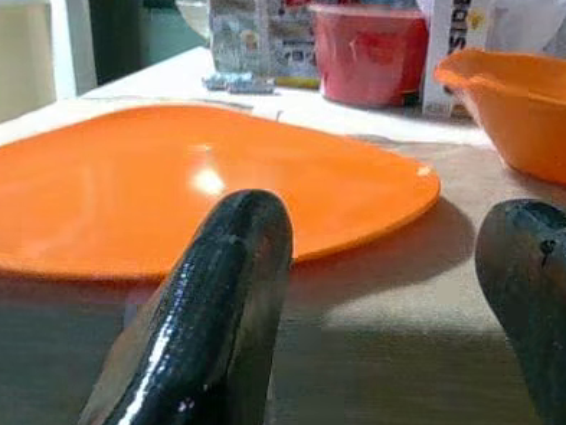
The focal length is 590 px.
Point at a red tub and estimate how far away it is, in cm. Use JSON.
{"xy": [370, 48], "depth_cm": 49.3}
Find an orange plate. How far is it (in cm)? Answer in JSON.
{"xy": [90, 228], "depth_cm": 22.9}
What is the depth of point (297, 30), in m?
0.579
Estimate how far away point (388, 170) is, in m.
0.295
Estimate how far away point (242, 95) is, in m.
0.552
